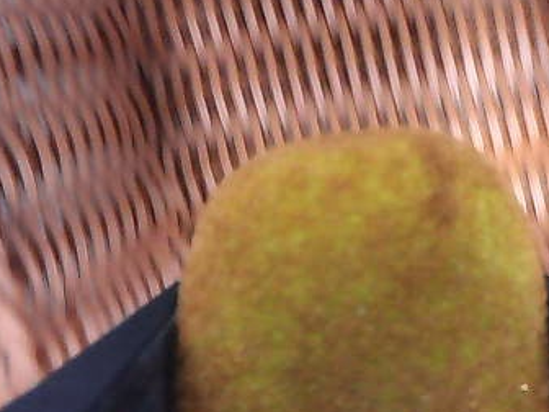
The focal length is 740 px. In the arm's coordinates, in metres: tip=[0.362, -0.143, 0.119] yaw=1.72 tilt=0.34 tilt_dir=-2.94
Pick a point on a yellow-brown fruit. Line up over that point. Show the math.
Yellow-brown fruit: at (365, 321)
Spot straight below the gripper: (369, 300)
Error right in the image ≈ 0.000 m
Error up in the image ≈ 0.005 m (as if seen from straight overhead; perspective puts the point's pixel below the landing spot)
Image right, in the arm's axes = (cos(yaw), sin(yaw)) = (cos(1.72), sin(1.72)) = (-0.149, 0.989)
Image up, in the arm's axes = (-sin(yaw), cos(yaw)) = (-0.989, -0.149)
Move = error right * image right + error up * image up = 0.000 * (-0.149, 0.989) + 0.005 * (-0.989, -0.149) = (-0.005, -0.001) m
Goal = tip + move = (0.362, -0.143) + (-0.005, -0.001) = (0.357, -0.144) m
Distance to move = sqrt((-0.005)^2 + (-0.001)^2) = 0.005 m
Lined up before moving (within 0.02 m)? 0.005 < 0.02, so yes
